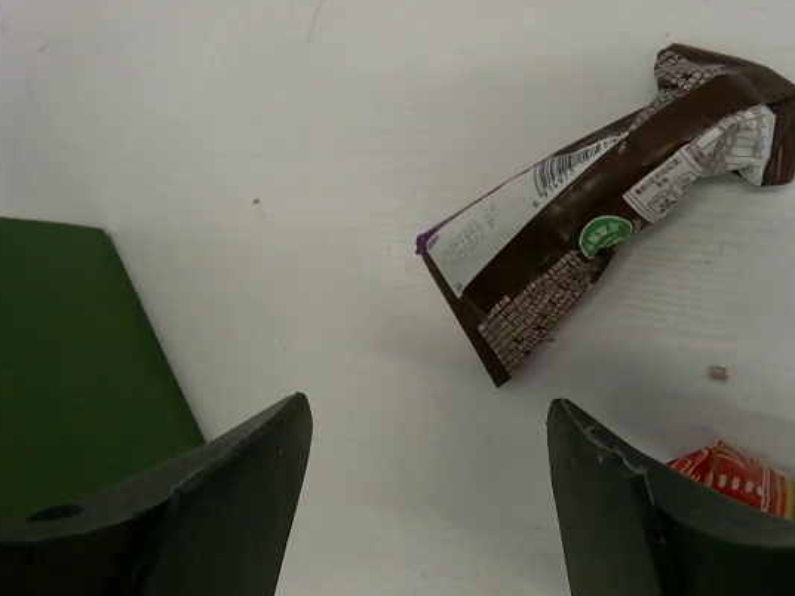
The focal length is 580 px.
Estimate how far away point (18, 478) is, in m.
0.22
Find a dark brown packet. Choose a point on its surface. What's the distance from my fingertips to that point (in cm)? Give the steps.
Where the fingertips would meet: at (428, 413), depth: about 14.9 cm
Dark brown packet: at (506, 306), depth: about 19.4 cm
Forward = object depth - fingertip depth = 19.4 - 14.9 = 4.5 cm
Right of the fingertips: about 2.4 cm
Down from the fingertips: about -3.1 cm
Distance = sqrt(forward^2 + right^2 + down^2) = sqrt(4.5^2 + 2.4^2 + (-3.1)^2) = 6.0 cm
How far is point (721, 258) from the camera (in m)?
0.18
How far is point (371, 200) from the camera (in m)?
0.24
